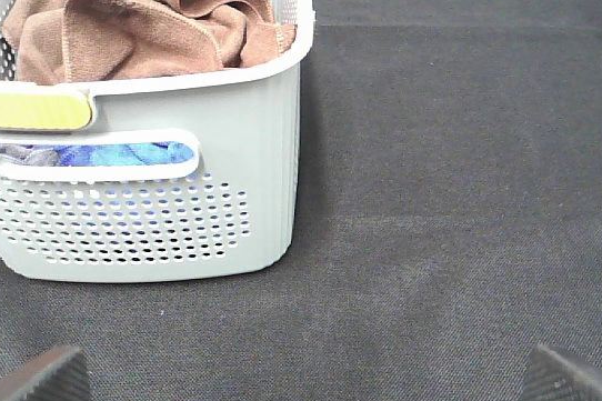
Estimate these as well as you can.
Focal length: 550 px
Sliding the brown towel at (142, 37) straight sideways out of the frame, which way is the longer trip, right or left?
right

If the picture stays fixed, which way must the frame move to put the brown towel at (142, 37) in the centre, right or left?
left

